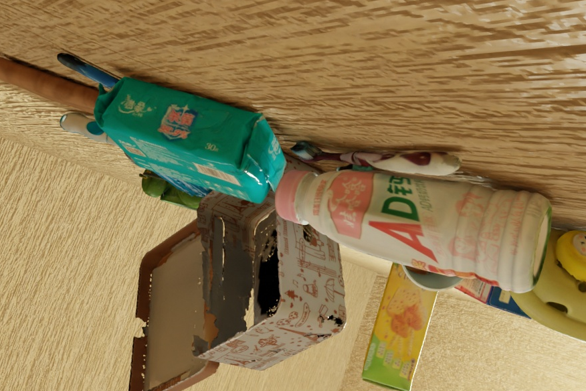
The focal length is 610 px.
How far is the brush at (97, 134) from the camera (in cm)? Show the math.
Edges: (62, 115), (209, 192)
Actual size parallel to the image plane ≈ 19.4 cm
Size in the image = √((209 - 62)² + (192 - 115)²) = 166 px
Distance from the camera = focal length · actual size / size in the image = 610 · 19.4 / 166 = 71.3 cm
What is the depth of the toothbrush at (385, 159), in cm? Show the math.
Edges: (292, 153), (460, 166)
Actual size parallel to the image plane ≈ 12.0 cm
Size in the image = √((460 - 292)² + (166 - 153)²) = 169 px
Distance from the camera = focal length · actual size / size in the image = 610 · 12.0 / 169 = 43.3 cm
